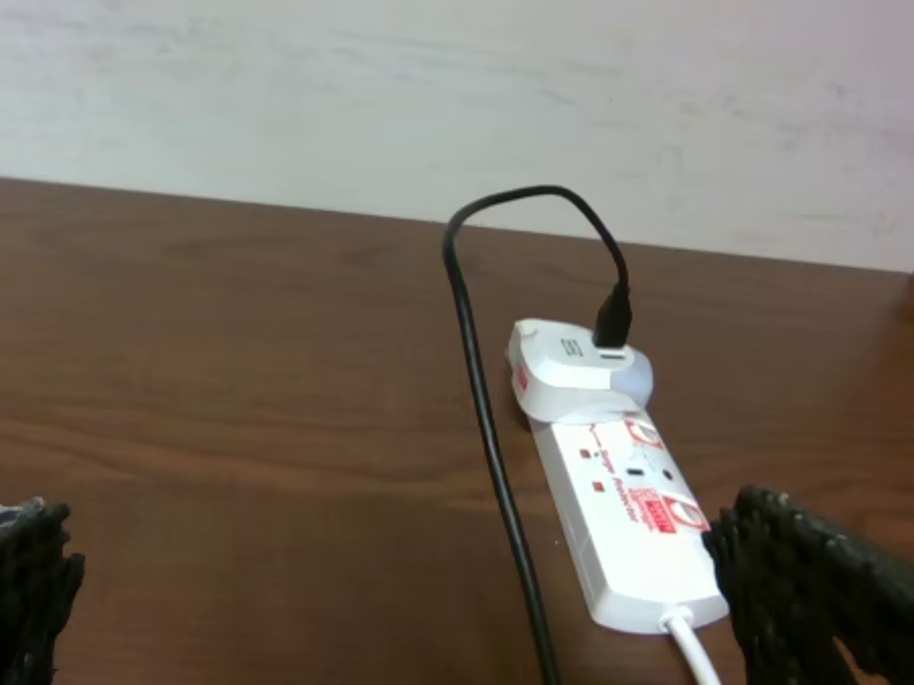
The axial distance from the jaws to the white adapter at column 633, row 515 is 163 mm.
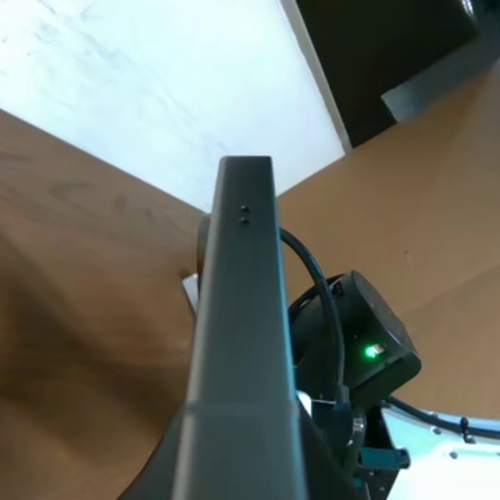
The axial distance from the jaws to the small green light at column 374, row 349 is 123 mm.
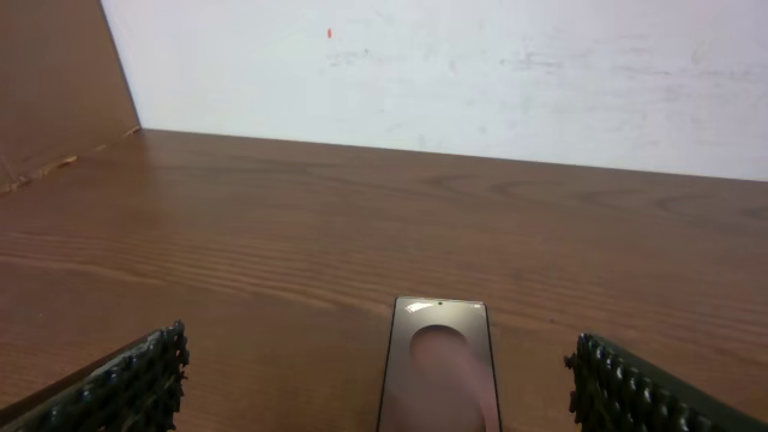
The axial distance from the jaws to the phone at column 438, row 389 is 121 mm.
